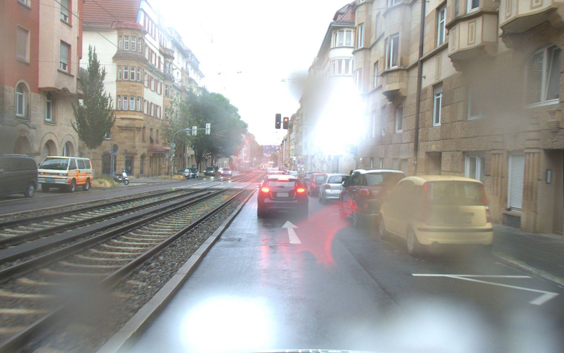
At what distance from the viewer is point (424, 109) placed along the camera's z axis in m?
22.2

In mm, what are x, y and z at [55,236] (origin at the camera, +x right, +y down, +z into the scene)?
(-5352, 1371, 10959)

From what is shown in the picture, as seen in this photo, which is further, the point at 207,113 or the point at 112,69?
the point at 207,113

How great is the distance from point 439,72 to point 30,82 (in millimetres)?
25748

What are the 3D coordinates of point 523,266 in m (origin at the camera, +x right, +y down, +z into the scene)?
(4.05, 1.51, 8.10)

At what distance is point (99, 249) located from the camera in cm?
957

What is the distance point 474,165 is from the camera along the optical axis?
17.6m

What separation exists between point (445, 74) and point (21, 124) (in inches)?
1009

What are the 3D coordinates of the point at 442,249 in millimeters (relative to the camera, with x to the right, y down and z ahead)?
(2921, 1363, 8911)

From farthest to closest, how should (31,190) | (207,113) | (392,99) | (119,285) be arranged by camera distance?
1. (207,113)
2. (392,99)
3. (31,190)
4. (119,285)

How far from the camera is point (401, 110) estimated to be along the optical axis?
27761mm

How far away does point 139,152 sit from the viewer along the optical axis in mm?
56970

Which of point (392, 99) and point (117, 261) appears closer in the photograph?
point (117, 261)

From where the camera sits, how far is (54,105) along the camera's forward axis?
34628 mm

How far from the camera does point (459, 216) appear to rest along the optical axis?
886 cm

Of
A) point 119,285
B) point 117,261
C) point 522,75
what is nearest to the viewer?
point 119,285

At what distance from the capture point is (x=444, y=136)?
64.5 feet

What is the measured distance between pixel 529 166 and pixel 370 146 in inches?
857

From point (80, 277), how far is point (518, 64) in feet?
41.7

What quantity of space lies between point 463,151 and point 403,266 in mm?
10325

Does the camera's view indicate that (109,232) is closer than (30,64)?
Yes

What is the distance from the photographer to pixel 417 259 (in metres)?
8.78

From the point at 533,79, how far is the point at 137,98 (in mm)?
48412
